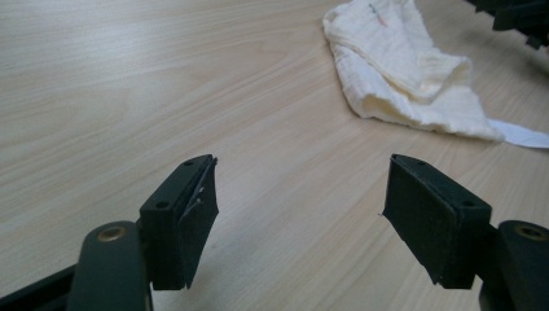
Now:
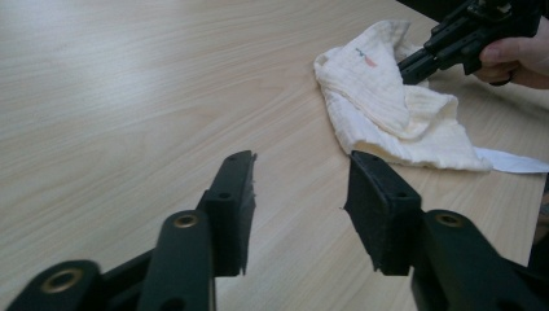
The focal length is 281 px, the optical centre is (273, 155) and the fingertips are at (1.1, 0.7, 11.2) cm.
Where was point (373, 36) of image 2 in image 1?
out of view
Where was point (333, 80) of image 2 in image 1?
[345, 35]
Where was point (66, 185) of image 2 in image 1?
[31, 143]
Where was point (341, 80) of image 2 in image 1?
[353, 35]
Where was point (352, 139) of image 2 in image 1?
[362, 93]
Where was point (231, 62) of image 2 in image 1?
[231, 20]
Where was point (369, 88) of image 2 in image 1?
[382, 46]
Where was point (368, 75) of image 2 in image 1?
[380, 34]
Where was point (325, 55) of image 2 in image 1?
[335, 10]
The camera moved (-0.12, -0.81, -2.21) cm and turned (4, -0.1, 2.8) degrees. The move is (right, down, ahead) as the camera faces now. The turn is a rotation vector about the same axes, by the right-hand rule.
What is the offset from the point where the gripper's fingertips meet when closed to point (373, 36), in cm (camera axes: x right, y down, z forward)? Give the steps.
In image 1: out of view, so can't triangulate
Depth by eye ≈ 31.1 cm
Right of the camera = (x − centre x) × depth ÷ focal length = (373 − 273) × 31.1 ÷ 281 = 11.1 cm
Down from the camera = (y − centre y) × depth ÷ focal length = (36 − 155) × 31.1 ÷ 281 = -13.2 cm
From the fingertips = (right, down, depth) − fingertips = (11.1, -13.2, 31.1) − (1.1, 0.7, 11.2) = (10.0, -13.9, 19.9) cm
Is that point where the fingertips would close? no
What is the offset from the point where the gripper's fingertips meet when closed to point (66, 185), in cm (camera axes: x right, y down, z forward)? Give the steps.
In image 1: (31, 143)
Lens distortion: small
Without the rotation = (31, 143) rotated by (-4, 0.1, -2.8) degrees = (32, 174)
Disparity in x = 32 − 66 = -34 px
Pixels from centre = 32 − 273 = -241 px
Depth = (focal length × move right − pixels from centre × move ahead) ÷ disparity = (281 × (-0.12) − (-241) × (-2.21)) ÷ (-34) = (-33.72 − 532.61) ÷ (-34) = -566.33 ÷ (-34) = 16.7 cm
Right of the camera ≈ -12.4 cm
Down from the camera ≈ 1.9 cm
From the fingertips = (right, down, depth) − fingertips = (-12.4, 1.9, 16.7) − (1.1, 0.7, 11.2) = (-13.5, 1.2, 5.5) cm
Is that point where the fingertips would close? no
